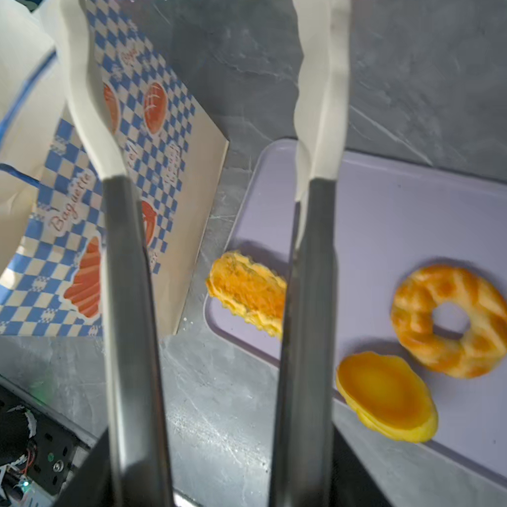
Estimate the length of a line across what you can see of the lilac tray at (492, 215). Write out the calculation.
Actual span ~ 27.4 cm
Edges: (432, 450), (489, 180)
Span in pixels = sqrt((489 - 432)**2 + (450 - 180)**2) = 276 px
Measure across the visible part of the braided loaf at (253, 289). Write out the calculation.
Actual span ~ 6.4 cm
Edges: (238, 316), (267, 267)
Span in pixels = sqrt((267 - 238)**2 + (316 - 267)**2) = 57 px
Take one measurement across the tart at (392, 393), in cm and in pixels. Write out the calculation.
Actual span ~ 6.6 cm
Edges: (361, 422), (415, 373)
Span in pixels = sqrt((415 - 361)**2 + (422 - 373)**2) = 73 px
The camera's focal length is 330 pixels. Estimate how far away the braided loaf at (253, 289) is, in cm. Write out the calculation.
Depth = focal length * actual span / span in pixels = 330 * 6.4 / 57 = 37.1 cm
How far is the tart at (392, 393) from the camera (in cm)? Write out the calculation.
Depth = focal length * actual span / span in pixels = 330 * 6.6 / 73 = 29.8 cm
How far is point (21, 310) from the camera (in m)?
0.24
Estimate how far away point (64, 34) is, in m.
0.08
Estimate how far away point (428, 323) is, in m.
0.34
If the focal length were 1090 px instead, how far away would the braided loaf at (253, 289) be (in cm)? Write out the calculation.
Depth = focal length * actual span / span in pixels = 1090 * 6.4 / 57 = 122.4 cm
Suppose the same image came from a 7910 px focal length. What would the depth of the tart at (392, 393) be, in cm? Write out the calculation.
Depth = focal length * actual span / span in pixels = 7910 * 6.6 / 73 = 715.2 cm
